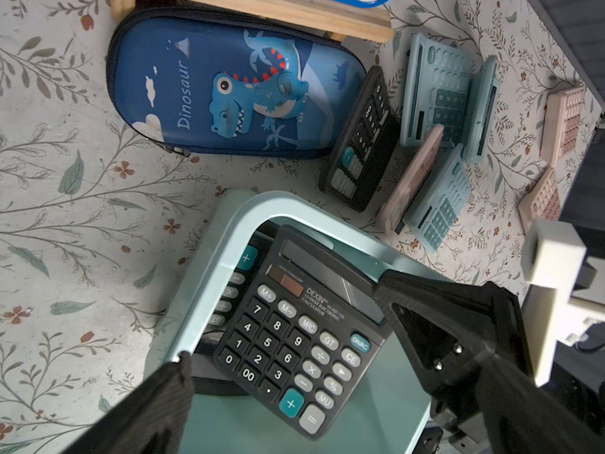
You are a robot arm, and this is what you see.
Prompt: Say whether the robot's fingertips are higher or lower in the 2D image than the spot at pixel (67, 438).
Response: higher

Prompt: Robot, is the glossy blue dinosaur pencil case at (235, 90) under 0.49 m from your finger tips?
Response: yes

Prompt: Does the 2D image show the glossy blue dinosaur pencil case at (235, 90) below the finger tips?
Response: no

